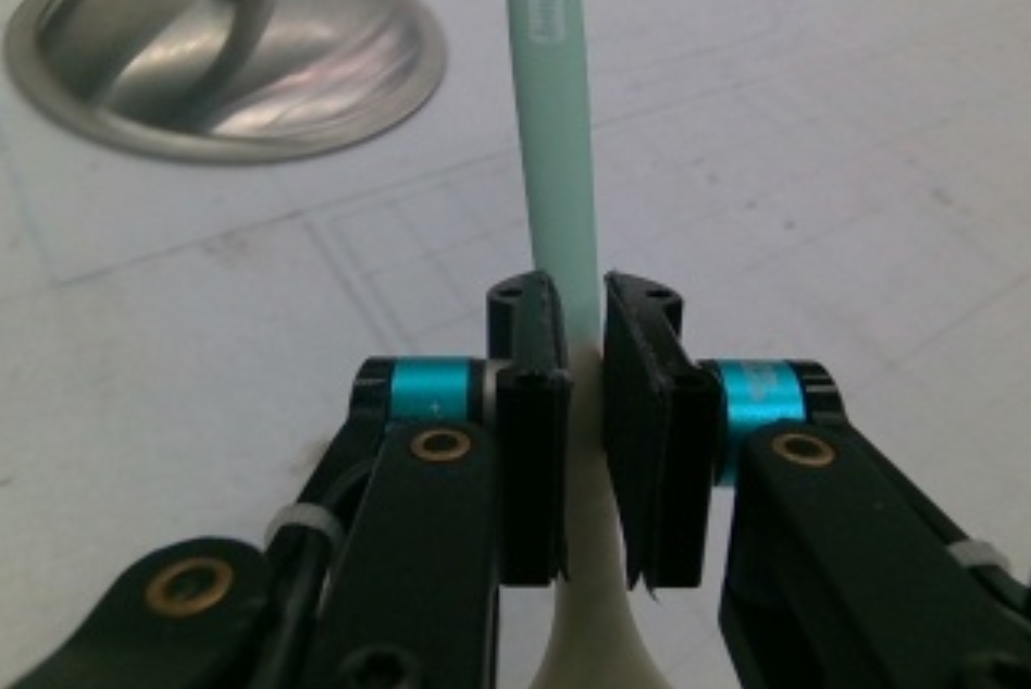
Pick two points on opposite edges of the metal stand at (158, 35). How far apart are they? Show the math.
Actual size ≈ 14.7 cm
Endpoints: (8, 35), (438, 35)
Size in the image = 438 − 8 = 430 px
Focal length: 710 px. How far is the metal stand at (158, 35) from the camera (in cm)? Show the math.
Distance from the camera = focal length × actual size ÷ size in the image = 710 × 14.7 ÷ 430 = 24.3 cm
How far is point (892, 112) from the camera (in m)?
0.301
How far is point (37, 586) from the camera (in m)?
0.132
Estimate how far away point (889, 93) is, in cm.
31.2
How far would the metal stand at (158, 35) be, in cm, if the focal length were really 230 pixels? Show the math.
Distance from the camera = focal length × actual size ÷ size in the image = 230 × 14.7 ÷ 430 = 7.9 cm
